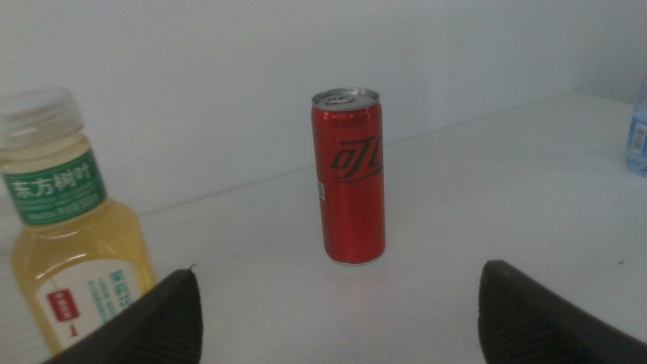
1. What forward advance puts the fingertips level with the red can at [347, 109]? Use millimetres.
222 millimetres more.
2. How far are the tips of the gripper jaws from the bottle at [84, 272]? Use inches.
Close to 6.1 inches.
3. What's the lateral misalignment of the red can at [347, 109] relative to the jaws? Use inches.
0.5 inches right.
